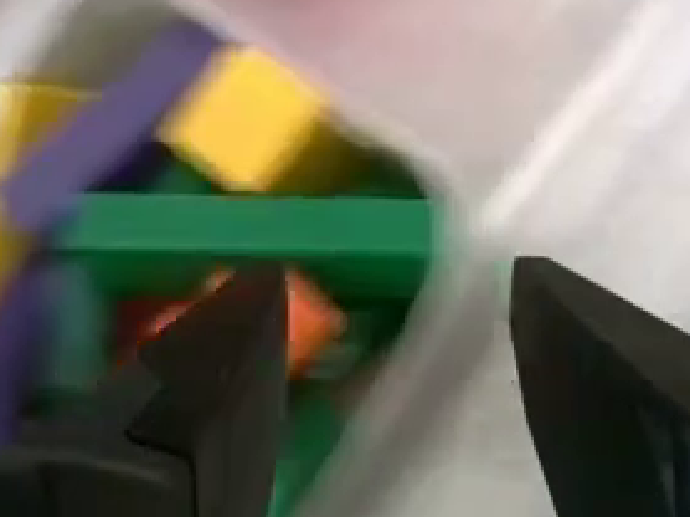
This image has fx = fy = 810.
Reading the photo row by row from the top, which of the long purple block at x=78, y=160 or the green block at x=150, y=242 would you reach first? -> The long purple block
To keep the long purple block at x=78, y=160 in view, which half of the photo should you cover, the right or left? -> Right
